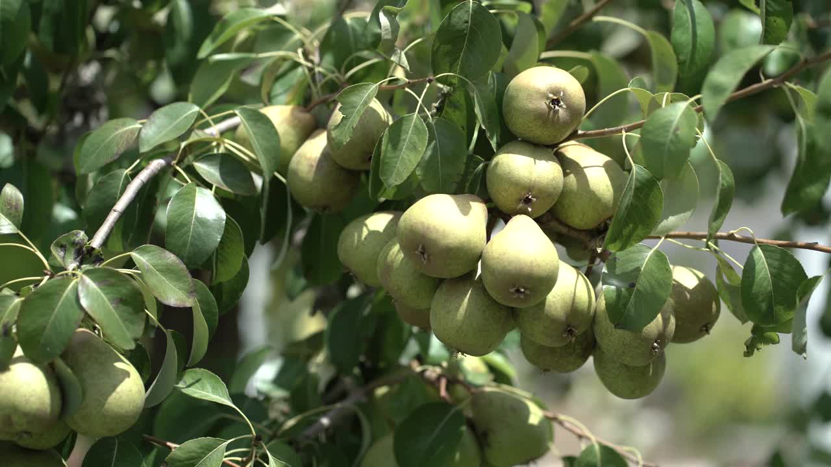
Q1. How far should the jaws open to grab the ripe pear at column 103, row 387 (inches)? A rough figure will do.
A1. 2 in

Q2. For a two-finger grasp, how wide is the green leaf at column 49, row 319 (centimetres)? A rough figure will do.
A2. 4 cm

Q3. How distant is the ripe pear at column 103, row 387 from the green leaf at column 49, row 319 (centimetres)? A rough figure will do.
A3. 6 cm

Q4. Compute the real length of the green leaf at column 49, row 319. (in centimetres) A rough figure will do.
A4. 6 cm

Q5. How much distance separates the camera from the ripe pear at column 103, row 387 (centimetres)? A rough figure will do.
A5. 78 cm

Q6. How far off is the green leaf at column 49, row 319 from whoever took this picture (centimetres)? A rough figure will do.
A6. 75 cm

